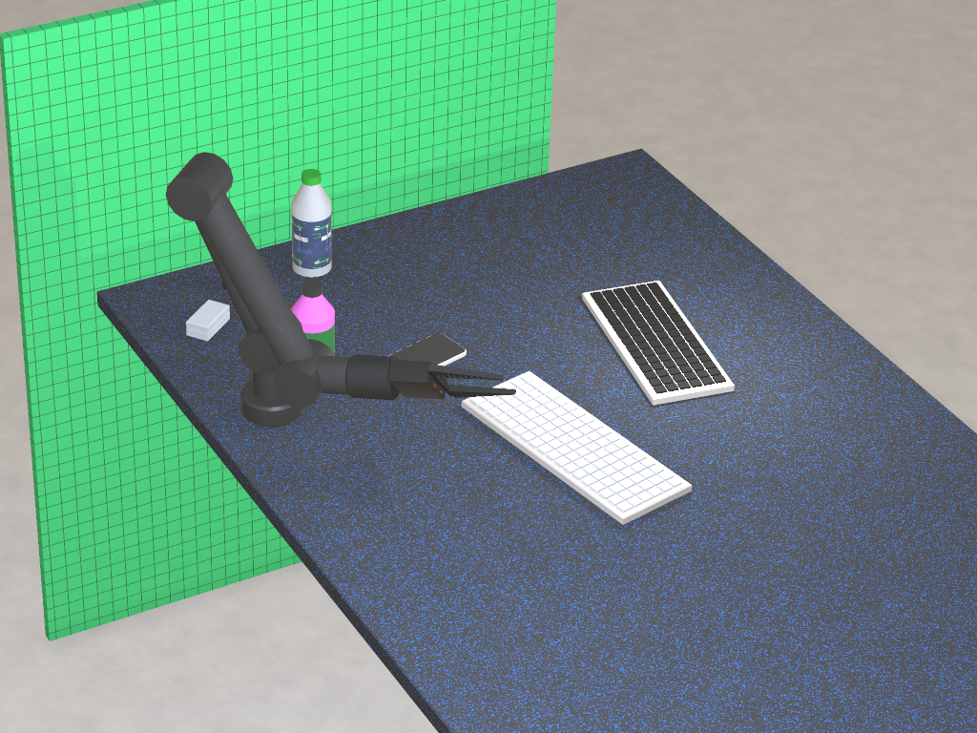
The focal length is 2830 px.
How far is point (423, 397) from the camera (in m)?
4.044
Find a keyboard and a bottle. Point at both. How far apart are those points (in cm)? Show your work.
Keyboard: at (657, 343), depth ≈ 429.0 cm
Bottle: at (311, 227), depth ≈ 439.6 cm
Gap in the image plane ≈ 56.1 cm
Depth gap = 439.6 − 429.0 = 10.6 cm
Straight-line distance = √(gap in the image plane² + depth gap²) = √(56.1² + 10.6²) = 57.1 cm
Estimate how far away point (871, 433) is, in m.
4.139
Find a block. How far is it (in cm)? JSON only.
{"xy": [208, 320], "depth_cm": 429.1}
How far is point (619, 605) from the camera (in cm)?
379.5
